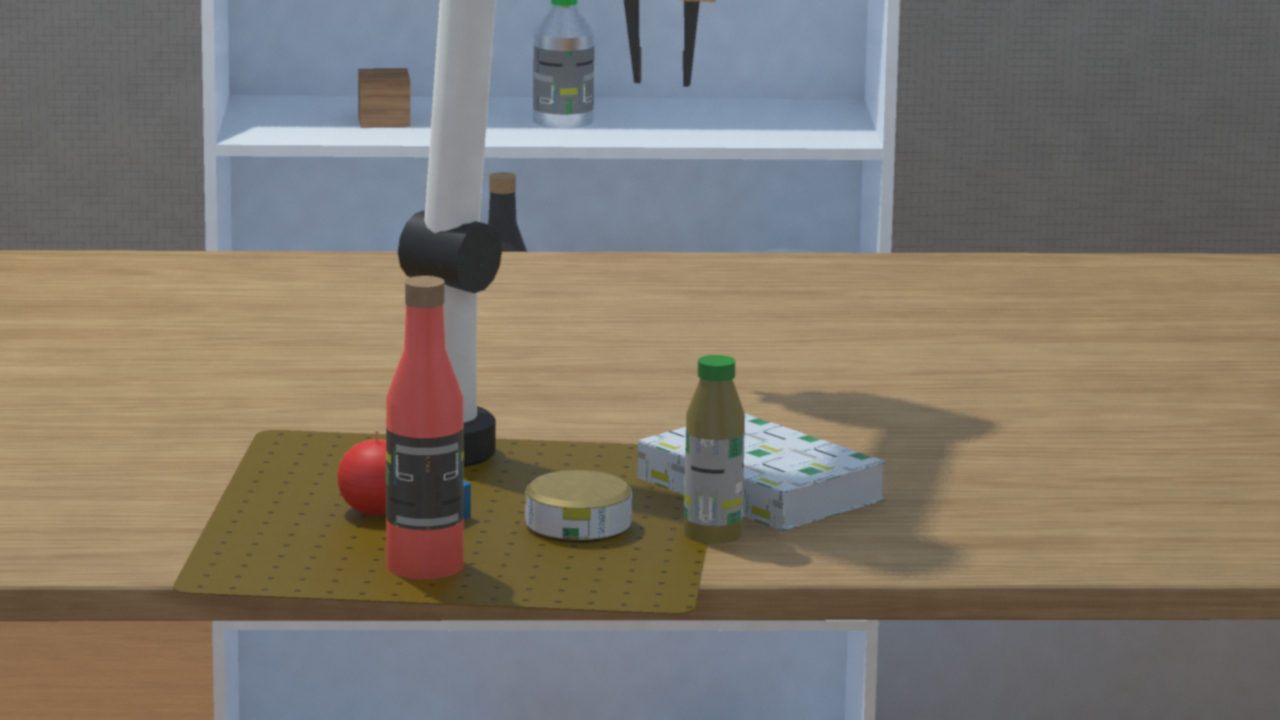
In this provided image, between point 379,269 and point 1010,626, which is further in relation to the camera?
point 1010,626

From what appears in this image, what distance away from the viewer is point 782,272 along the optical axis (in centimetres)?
396.8

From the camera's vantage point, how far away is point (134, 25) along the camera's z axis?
6.194 metres

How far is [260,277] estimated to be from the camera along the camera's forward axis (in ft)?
12.873

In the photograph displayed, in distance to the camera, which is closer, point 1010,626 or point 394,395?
point 394,395

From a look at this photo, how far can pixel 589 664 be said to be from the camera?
190.69 inches

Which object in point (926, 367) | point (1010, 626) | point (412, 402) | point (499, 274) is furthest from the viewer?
point (1010, 626)

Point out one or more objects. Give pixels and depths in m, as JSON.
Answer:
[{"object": "book", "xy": [777, 473], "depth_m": 3.274}, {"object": "bottle", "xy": [424, 445], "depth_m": 3.089}]

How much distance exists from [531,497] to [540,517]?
0.018 meters

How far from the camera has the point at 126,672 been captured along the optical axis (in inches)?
204.09

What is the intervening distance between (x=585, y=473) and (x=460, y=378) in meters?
0.171

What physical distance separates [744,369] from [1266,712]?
1.598 meters

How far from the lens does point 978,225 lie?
20.778 ft

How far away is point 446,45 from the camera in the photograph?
3304 millimetres

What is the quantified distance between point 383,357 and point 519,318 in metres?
0.178

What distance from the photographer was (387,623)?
4.572 meters

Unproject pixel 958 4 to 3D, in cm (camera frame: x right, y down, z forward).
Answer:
(49.2, -54.9, 622.7)

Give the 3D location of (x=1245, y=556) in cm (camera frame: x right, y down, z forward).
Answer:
(48.1, 15.6, 320.2)
